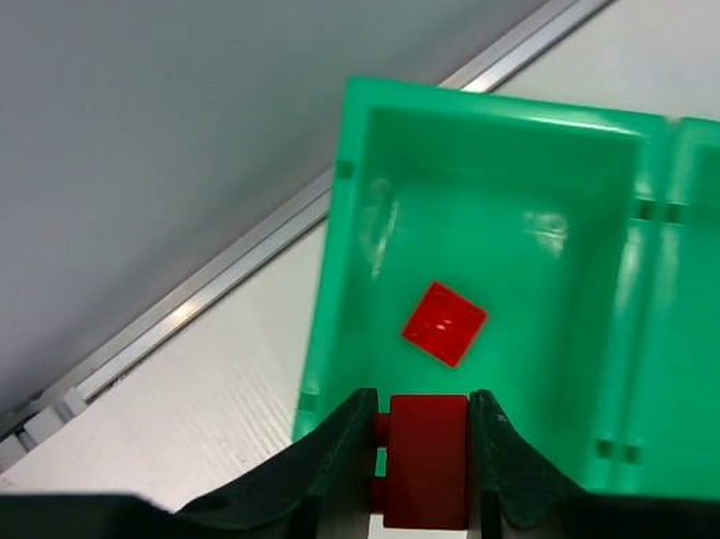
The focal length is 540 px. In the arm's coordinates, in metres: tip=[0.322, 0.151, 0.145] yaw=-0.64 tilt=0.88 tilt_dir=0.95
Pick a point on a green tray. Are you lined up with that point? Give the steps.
Green tray: pixel (708, 388)
Going straight down, the gripper lands at: (415, 402)
Gap right in the image: about 0.138 m
Gap up in the image: about -0.007 m, after correcting for the viewing angle (in raw pixels, the point is above the landing spot)
Image right, in the arm's axes = (cos(yaw), sin(yaw)) = (cos(-0.64), sin(-0.64)) = (0.802, -0.597)
Image up, in the arm's axes = (-sin(yaw), cos(yaw)) = (0.597, 0.802)
Move = gap right * image right + gap up * image up = 0.138 * (0.802, -0.597) + (-0.007) * (0.597, 0.802) = (0.106, -0.088) m
Target = tip + move = (0.322, 0.151) + (0.106, -0.088) = (0.428, 0.063) m
Length of the move = sqrt(0.106^2 + (-0.088)^2) = 0.138 m
Lined up (within 0.02 m)? 0.138 >= 0.02, so no
